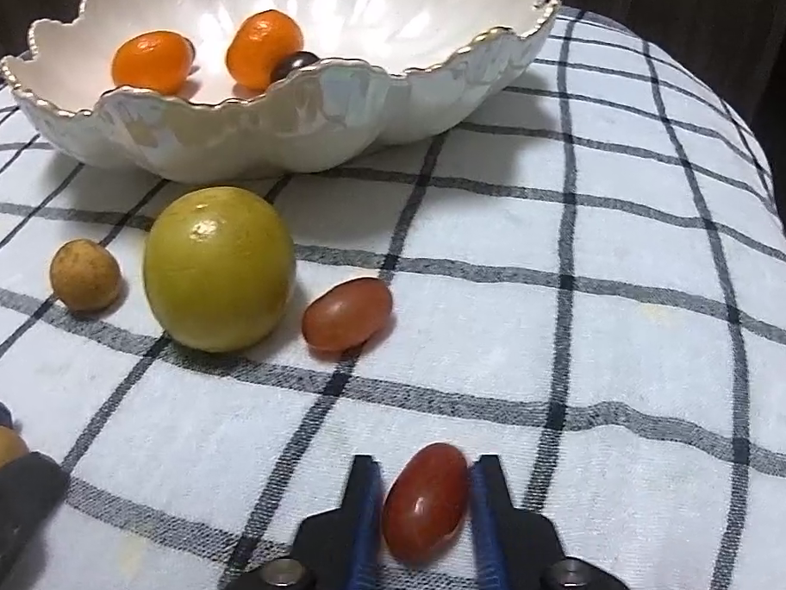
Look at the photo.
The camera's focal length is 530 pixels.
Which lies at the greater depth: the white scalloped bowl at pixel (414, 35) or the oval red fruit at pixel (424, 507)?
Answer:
the white scalloped bowl
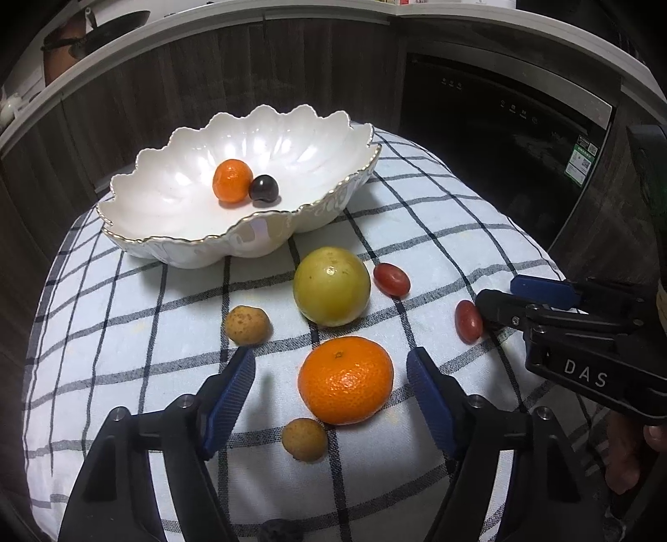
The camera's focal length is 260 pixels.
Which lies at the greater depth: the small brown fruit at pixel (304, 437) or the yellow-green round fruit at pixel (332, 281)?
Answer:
the yellow-green round fruit
